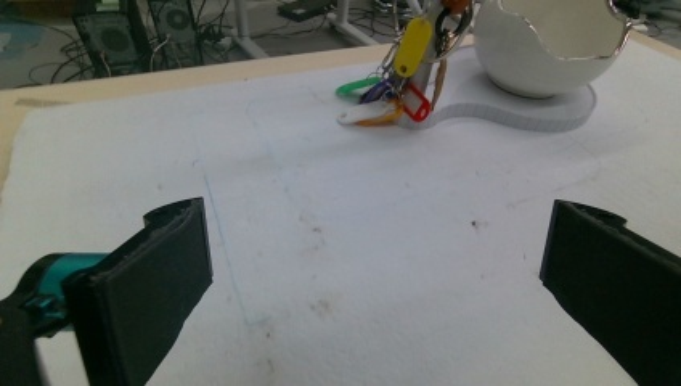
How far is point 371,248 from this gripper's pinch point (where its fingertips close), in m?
0.124

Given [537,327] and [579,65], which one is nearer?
[537,327]

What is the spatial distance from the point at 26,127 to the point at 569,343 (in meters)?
0.430

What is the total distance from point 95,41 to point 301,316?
1426 mm

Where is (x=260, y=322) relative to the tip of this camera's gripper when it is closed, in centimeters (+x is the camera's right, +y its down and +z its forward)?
(-5.4, 6.5, 8.1)

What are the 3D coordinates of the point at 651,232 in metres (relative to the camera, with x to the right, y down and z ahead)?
(0.236, 0.030, 0.262)

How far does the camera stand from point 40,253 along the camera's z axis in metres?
0.213

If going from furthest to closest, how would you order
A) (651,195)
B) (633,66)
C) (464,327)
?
(633,66)
(651,195)
(464,327)

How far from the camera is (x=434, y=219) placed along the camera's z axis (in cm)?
25.5

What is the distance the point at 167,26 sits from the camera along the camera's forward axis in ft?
4.578

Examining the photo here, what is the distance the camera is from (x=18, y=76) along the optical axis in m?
1.517

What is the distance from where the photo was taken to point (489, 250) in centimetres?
24.0

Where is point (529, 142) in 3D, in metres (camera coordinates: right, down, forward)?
(0.179, -0.048, 0.330)

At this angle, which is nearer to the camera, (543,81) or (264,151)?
(264,151)

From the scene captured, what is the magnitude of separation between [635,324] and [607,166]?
311mm

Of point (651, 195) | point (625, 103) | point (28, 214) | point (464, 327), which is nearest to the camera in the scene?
point (464, 327)

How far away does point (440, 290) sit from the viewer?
21.6 cm

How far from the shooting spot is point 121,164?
0.270 metres

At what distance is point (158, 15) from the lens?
4.455 feet

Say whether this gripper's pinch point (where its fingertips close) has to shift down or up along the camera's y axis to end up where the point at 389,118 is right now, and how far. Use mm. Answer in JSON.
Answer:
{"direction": "up", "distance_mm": 77}

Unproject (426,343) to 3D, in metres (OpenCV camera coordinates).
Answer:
(0.047, 0.083, 0.193)

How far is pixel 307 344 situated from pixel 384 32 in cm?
214.0

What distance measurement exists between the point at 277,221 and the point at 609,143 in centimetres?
33.0

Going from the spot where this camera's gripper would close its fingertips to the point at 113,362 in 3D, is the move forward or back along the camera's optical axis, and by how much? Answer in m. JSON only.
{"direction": "back", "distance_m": 0.059}

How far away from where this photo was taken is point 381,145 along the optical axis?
310 mm

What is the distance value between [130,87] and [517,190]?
398 mm

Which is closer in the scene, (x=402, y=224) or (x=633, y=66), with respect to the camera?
(x=402, y=224)
